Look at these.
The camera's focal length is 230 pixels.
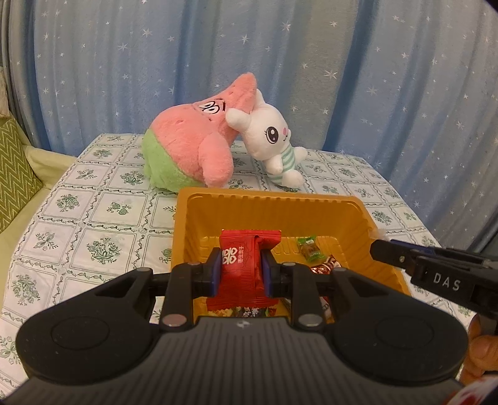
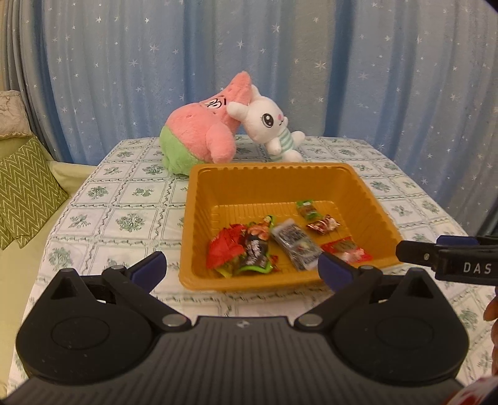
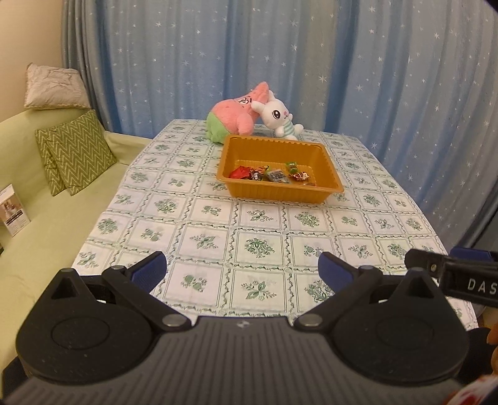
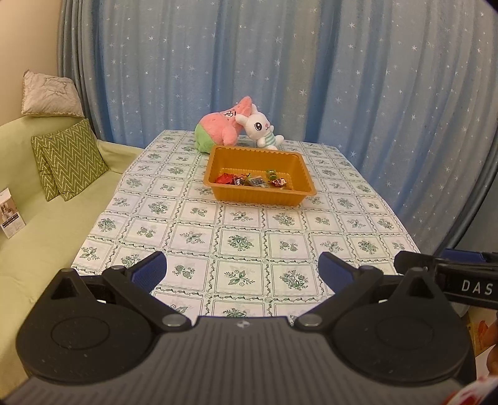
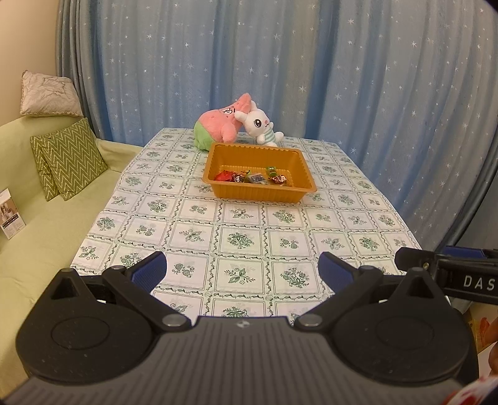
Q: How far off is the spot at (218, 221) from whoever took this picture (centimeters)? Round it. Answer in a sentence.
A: It's roughly 51 centimetres from the lens.
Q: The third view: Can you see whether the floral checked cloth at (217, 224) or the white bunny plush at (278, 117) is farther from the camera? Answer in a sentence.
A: I'd go with the white bunny plush.
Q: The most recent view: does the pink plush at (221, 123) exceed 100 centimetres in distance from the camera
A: no
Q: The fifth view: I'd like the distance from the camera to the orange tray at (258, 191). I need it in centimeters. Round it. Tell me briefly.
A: Approximately 56 centimetres.
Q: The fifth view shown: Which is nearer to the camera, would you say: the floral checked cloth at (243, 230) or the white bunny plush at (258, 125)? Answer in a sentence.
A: That would be the floral checked cloth.
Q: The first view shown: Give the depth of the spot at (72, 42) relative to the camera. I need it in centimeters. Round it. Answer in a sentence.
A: I'd say 55 centimetres.
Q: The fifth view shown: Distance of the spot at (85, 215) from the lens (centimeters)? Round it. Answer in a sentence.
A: The camera is 94 centimetres from the spot at (85, 215).
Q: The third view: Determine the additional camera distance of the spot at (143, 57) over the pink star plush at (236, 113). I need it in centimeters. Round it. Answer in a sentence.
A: The spot at (143, 57) sits 34 centimetres further back.
